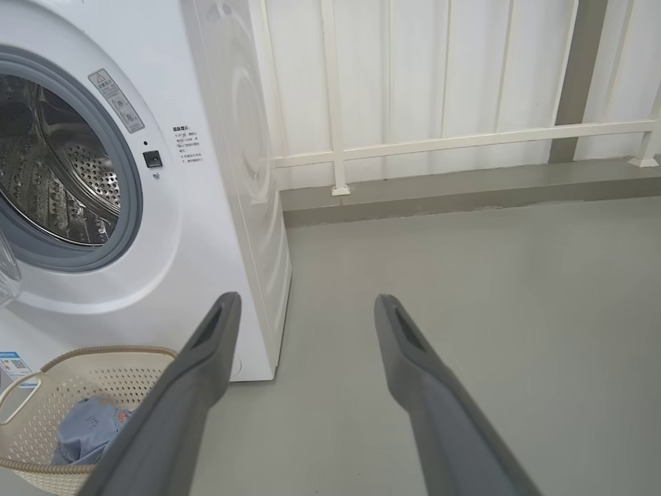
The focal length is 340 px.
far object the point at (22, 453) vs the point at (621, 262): The point at (621, 262).
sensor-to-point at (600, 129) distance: 120.3 centimeters.
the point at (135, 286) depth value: 52.6 centimeters.
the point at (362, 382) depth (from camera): 62.4 centimeters.
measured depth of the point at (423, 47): 110.0 centimeters.
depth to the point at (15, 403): 48.5 centimeters.
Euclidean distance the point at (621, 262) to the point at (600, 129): 58.1 centimeters.
